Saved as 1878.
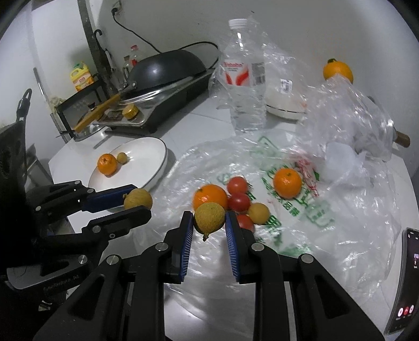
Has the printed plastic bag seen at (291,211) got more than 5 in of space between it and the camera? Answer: yes
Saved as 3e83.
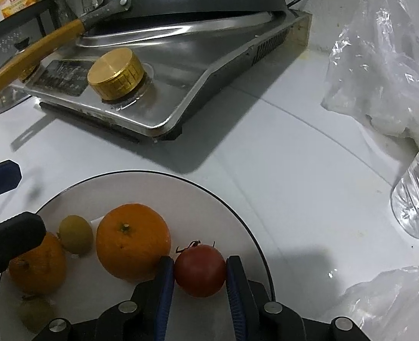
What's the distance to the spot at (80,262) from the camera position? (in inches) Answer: The depth is 5.4 in.
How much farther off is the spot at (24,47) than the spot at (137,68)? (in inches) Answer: Just about 8.8 in.
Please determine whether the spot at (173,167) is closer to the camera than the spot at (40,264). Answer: no
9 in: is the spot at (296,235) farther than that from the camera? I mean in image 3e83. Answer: no
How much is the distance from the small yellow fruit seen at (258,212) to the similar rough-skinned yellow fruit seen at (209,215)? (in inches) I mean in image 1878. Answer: Approximately 3.4 in.
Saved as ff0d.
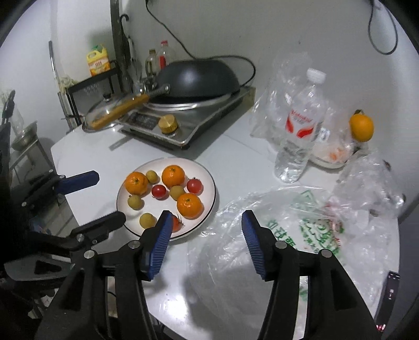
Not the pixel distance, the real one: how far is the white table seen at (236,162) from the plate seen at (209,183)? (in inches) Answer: My estimate is 4.2 in.
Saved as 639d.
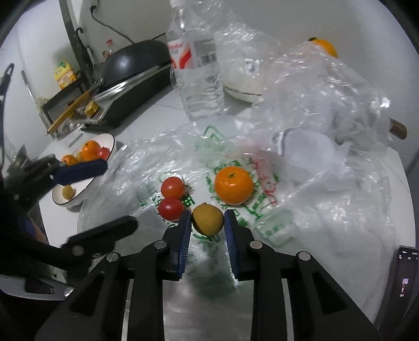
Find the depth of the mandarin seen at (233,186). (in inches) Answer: I'd estimate 5.9 in.
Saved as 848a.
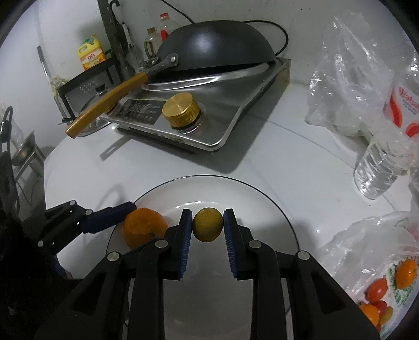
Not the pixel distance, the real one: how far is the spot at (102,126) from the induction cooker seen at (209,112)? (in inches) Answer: Best guess: 15.9 in.
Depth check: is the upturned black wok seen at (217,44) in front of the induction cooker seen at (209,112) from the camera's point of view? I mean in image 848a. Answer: no
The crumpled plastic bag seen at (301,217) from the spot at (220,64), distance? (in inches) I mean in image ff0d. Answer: ~19.1 in
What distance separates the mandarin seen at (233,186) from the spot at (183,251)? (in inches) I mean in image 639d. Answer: My estimate is 3.4 in.
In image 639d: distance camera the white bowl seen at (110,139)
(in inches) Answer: The white bowl seen at (110,139) sits about 10.6 in away.
